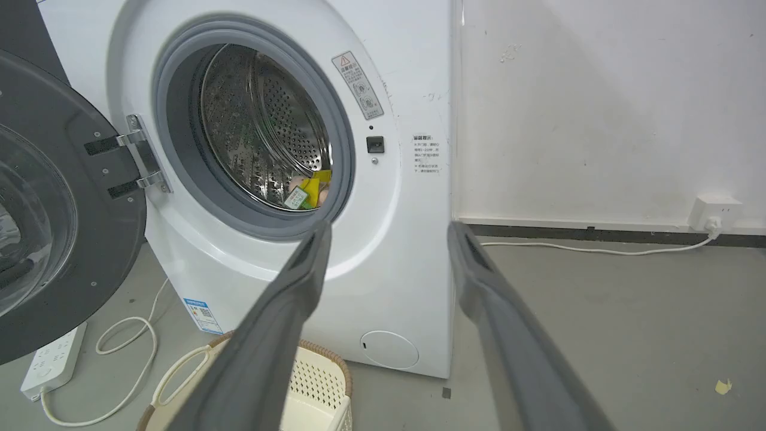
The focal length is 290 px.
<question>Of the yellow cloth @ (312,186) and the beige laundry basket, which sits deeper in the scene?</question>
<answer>The yellow cloth</answer>
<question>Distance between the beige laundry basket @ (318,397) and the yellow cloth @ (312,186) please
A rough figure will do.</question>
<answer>0.42 metres</answer>
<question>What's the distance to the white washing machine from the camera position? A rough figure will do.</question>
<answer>0.35 metres</answer>
